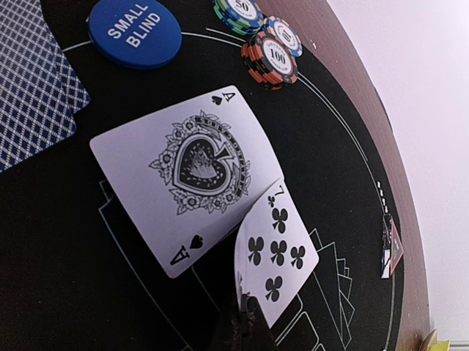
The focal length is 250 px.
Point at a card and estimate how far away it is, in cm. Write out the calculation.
Position in the image: (187, 167)
Edge pixels: (159, 111), (230, 229)
Size in the image = sqrt((230 - 159)^2 + (229 - 111)^2) = 138 px
Actual size ≈ 6.0 cm
Depth = focal length * actual size / size in the image = 250 * 6.0 / 138 = 10.9 cm
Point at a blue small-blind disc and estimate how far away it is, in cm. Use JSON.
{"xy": [135, 33], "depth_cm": 9.6}
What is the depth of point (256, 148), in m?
0.131
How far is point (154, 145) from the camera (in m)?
0.095
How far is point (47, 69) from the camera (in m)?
0.068
